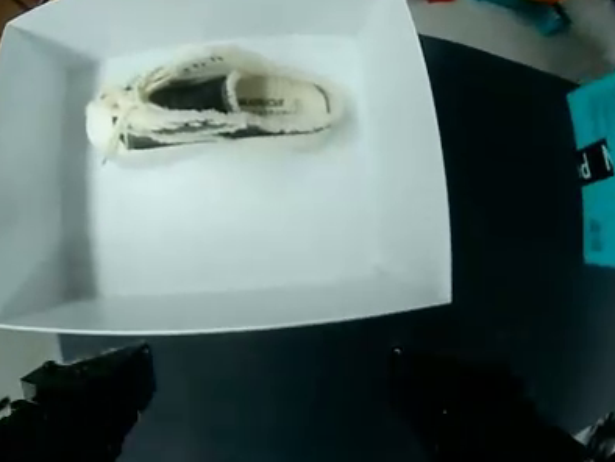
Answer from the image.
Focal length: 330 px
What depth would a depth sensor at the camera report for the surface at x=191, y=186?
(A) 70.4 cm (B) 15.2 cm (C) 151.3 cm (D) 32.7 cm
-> (D)
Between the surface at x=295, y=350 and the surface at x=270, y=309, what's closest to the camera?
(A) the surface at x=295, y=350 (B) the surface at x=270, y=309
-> (B)
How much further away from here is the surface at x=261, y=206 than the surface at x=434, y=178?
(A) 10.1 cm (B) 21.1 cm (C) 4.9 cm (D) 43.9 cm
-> (A)
